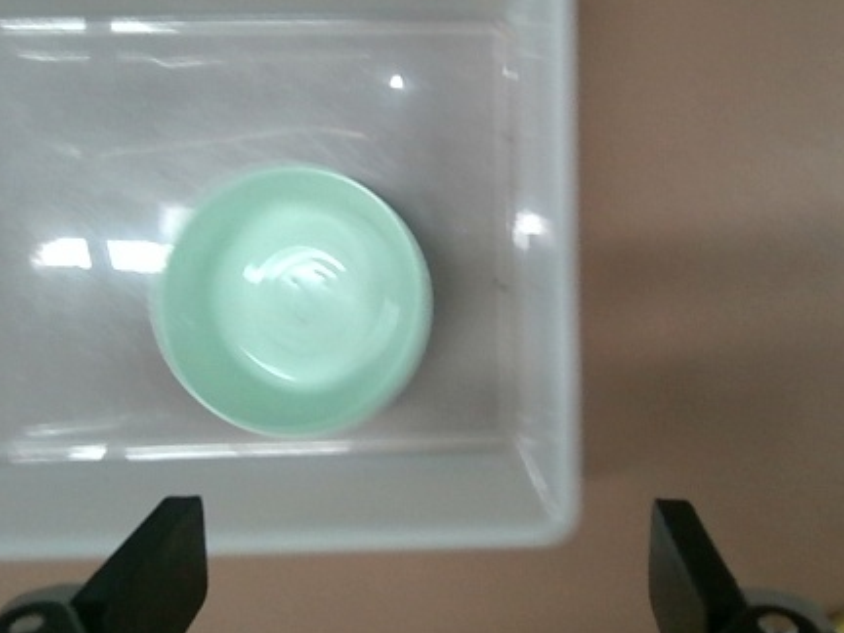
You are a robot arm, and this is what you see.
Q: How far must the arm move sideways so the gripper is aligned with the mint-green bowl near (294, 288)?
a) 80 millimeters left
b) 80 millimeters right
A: a) 80 millimeters left
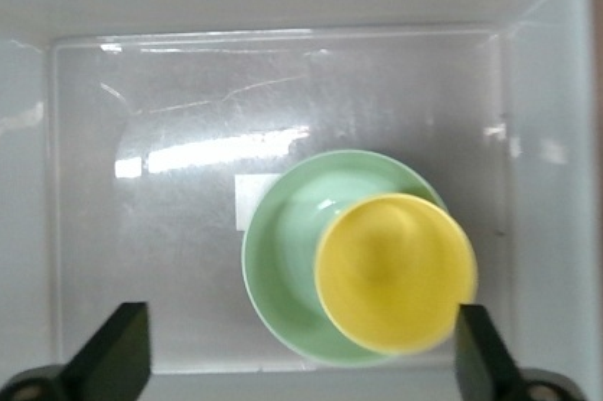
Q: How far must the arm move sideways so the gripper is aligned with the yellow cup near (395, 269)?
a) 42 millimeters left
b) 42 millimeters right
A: b) 42 millimeters right
